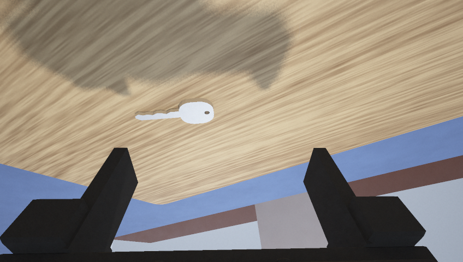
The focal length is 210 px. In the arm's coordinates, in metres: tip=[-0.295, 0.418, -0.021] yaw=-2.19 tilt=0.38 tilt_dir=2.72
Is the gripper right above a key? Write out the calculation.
Key: pixel (185, 111)
Where the gripper would land: (215, 79)
Gap right in the image ≈ -0.024 m
Gap up in the image ≈ -0.027 m
Image right, in the arm's axes = (cos(yaw), sin(yaw)) = (cos(-2.19), sin(-2.19)) = (-0.580, -0.814)
Image up, in the arm's axes = (-sin(yaw), cos(yaw)) = (0.814, -0.580)
Move = gap right × image right + gap up × image up = -0.024 × (-0.580, -0.814) + (-0.027) × (0.814, -0.580) = (-0.008, 0.035) m
Target = tip + move = (-0.295, 0.418) + (-0.008, 0.035) = (-0.303, 0.453) m
Distance to move = √((-0.008)² + 0.035²) = 0.036 m
Lined up (within 0.02 m)? 0.036 ≥ 0.02, so no
